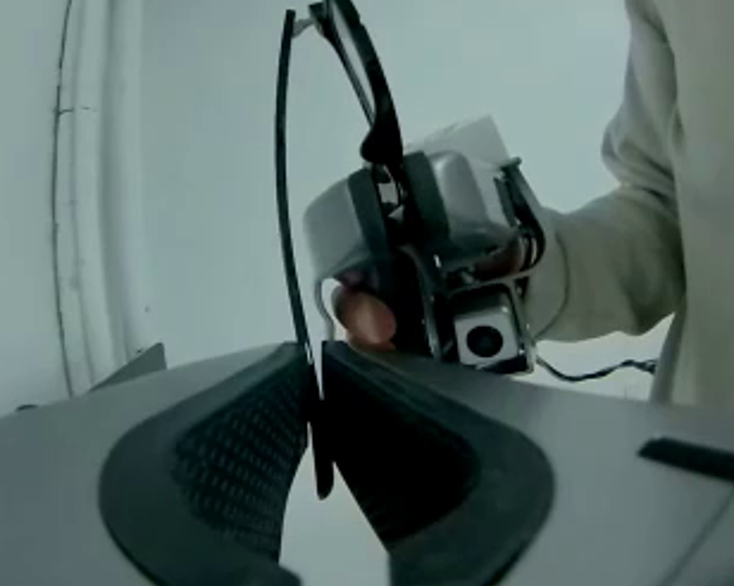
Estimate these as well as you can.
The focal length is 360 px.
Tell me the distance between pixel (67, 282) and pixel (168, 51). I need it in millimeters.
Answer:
726
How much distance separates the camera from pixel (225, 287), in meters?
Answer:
0.934
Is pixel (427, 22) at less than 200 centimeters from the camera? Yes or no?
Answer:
Yes.
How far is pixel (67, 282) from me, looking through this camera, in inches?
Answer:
24.6
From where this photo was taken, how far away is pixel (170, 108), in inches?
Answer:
32.3
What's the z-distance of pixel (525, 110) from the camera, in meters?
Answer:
1.013
